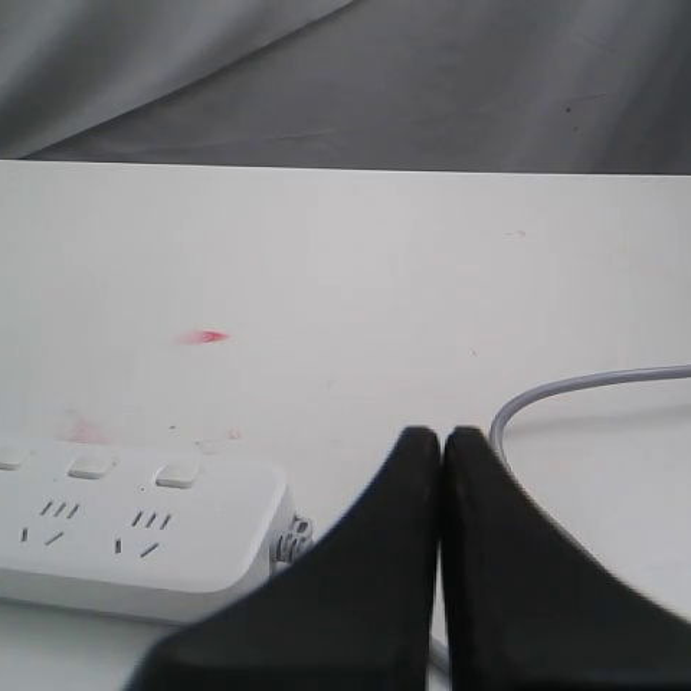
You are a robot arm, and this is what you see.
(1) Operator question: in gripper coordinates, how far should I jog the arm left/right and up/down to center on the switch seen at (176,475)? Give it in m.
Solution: Left by 0.113m, down by 0.104m.
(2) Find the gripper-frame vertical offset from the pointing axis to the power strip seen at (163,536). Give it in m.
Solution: Down by 0.112m.
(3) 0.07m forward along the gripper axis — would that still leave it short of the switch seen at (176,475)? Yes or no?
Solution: Yes.
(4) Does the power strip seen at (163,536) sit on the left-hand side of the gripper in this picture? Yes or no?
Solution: Yes.
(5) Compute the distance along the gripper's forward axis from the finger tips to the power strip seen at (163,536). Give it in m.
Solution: ~0.141m.
